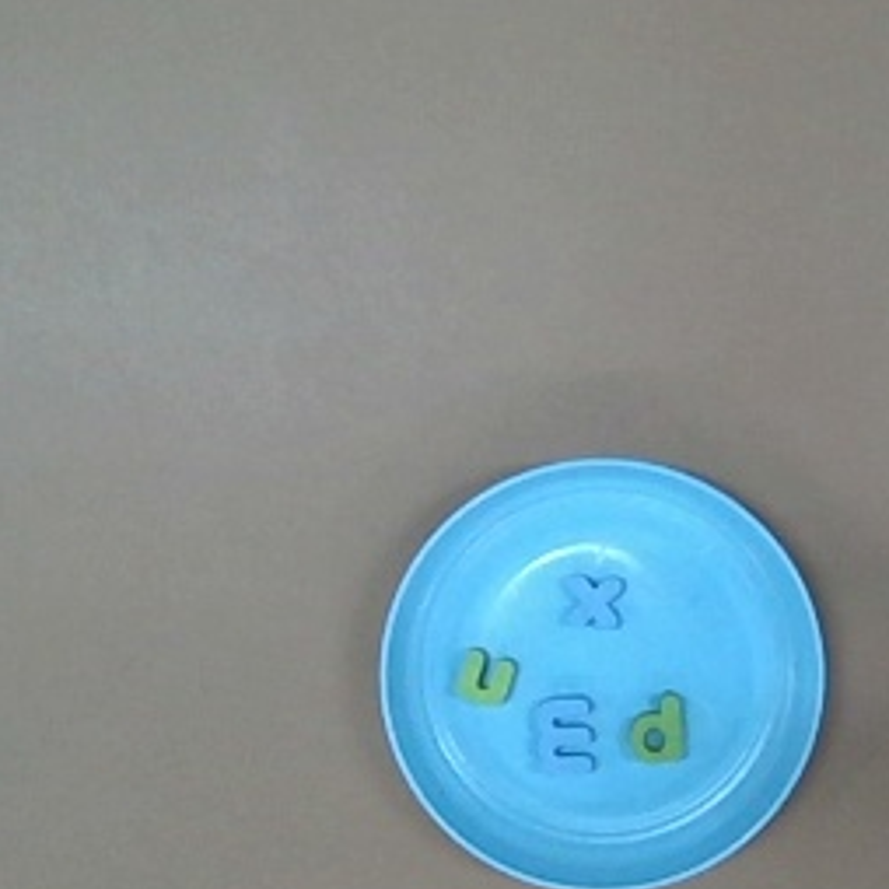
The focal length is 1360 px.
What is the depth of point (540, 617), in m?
0.627
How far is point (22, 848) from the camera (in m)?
0.639
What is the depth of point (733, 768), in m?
0.633
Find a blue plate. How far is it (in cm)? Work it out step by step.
Position in the image: (607, 670)
Edge pixels: (383, 677), (824, 677)
Size in pixels = 824 - 383 = 441 px
Real size: about 20.0 cm
Depth = focal length * real size / size in pixels = 1360 * 20.0 / 441 = 61.7 cm
